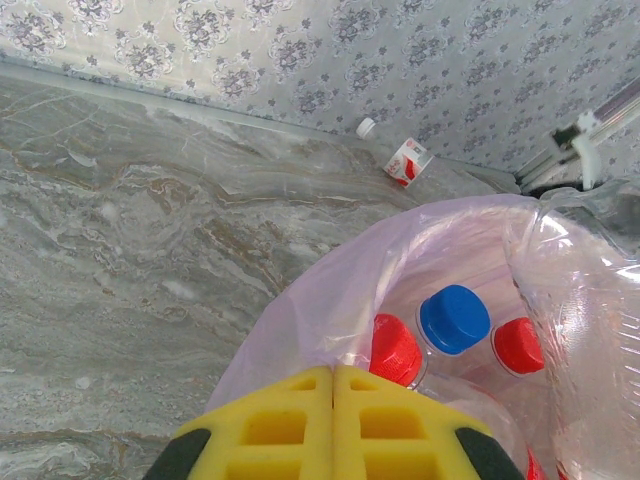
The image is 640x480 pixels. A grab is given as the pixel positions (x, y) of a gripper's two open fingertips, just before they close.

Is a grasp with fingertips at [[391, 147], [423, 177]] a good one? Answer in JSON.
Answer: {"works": true}

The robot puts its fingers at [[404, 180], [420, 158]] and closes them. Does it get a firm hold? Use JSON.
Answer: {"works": true}

